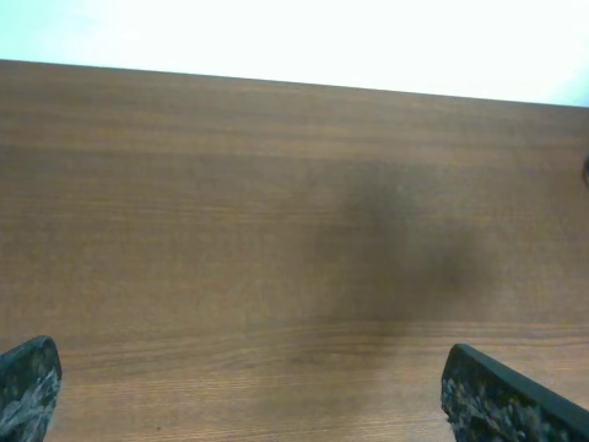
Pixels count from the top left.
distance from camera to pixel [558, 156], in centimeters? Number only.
71.1
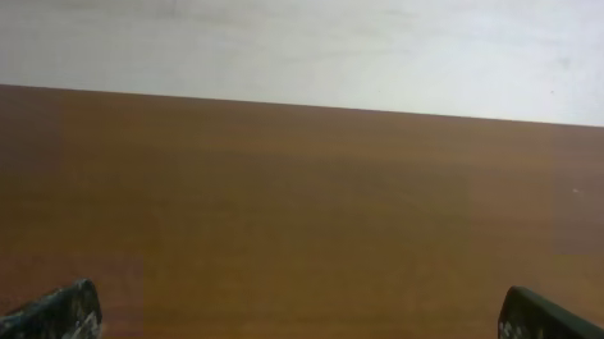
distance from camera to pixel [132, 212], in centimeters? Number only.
38.8
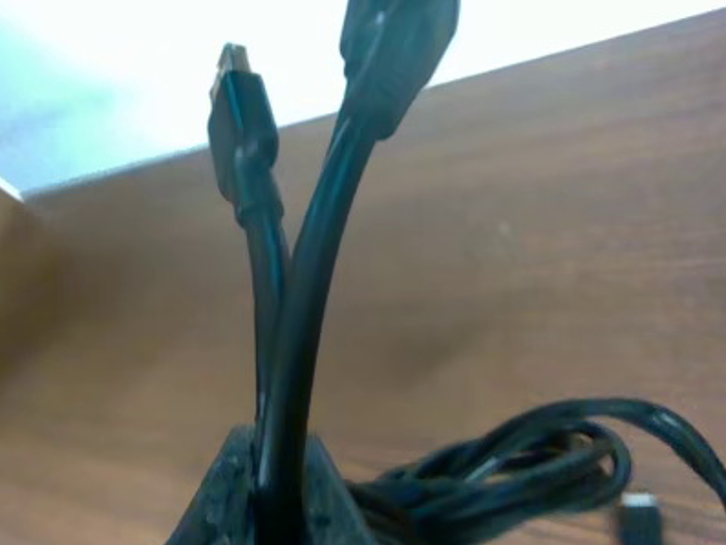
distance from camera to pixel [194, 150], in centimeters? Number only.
80.9
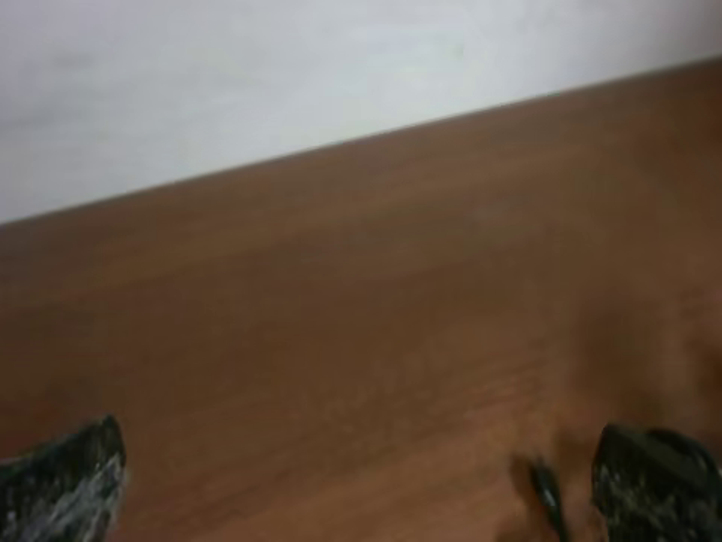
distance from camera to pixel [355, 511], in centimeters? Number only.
37.6
